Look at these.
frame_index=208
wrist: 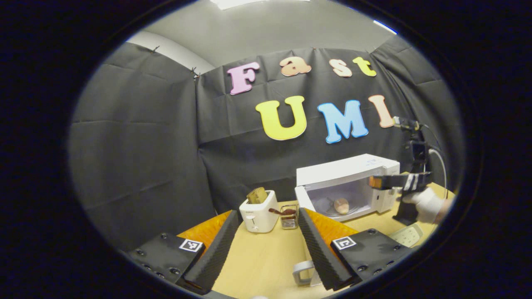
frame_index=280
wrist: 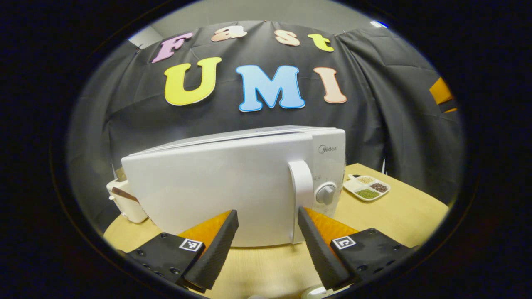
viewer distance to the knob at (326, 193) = 19.3cm
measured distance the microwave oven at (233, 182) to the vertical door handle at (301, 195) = 8.6cm
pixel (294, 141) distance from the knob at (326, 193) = 11.8cm
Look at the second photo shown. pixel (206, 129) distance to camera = 57.8cm
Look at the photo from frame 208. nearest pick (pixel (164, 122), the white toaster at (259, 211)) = the white toaster at (259, 211)
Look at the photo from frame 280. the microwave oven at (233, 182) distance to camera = 16.1cm
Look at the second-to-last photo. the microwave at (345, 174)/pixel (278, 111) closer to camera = the microwave at (345, 174)
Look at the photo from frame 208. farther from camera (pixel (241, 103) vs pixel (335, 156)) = pixel (241, 103)
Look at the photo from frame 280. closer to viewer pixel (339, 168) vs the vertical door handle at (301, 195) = the vertical door handle at (301, 195)
